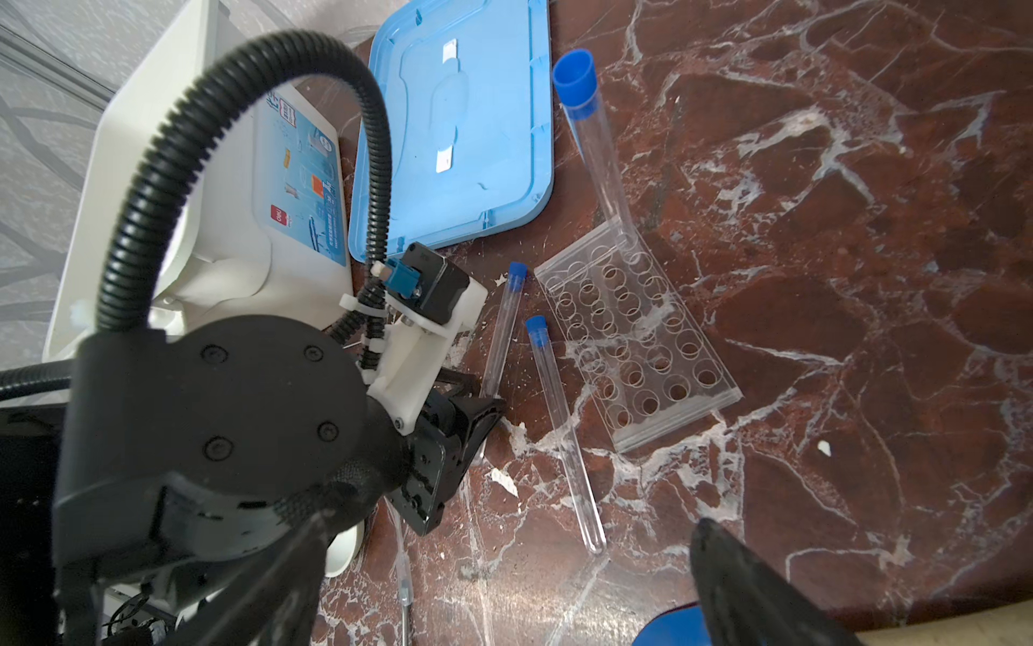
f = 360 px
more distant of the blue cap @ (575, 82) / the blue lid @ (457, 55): the blue lid
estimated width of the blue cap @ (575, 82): 0.016 meters
